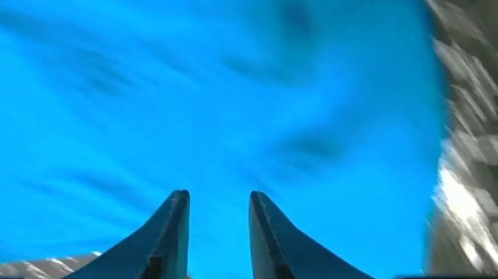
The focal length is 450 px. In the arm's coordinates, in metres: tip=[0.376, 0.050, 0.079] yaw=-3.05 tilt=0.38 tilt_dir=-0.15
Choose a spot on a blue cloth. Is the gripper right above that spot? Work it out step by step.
Blue cloth: pixel (87, 40)
Spot straight below the gripper: (275, 83)
Error right in the picture ~ -0.092 m
Error up in the picture ~ 0.003 m
Picture right, in the arm's axes = (cos(yaw), sin(yaw)) = (cos(-3.05), sin(-3.05)) = (-0.996, -0.091)
Picture up, in the arm's axes = (-sin(yaw), cos(yaw)) = (0.091, -0.996)
Move = error right * picture right + error up * picture up = -0.092 * (-0.996, -0.091) + 0.003 * (0.091, -0.996) = (0.092, 0.005) m
Target = tip + move = (0.376, 0.050) + (0.092, 0.005) = (0.468, 0.055) m
Length of the move = sqrt(0.092**2 + 0.005**2) = 0.092 m
Lined up (within 0.02 m)? 0.092 >= 0.02, so no
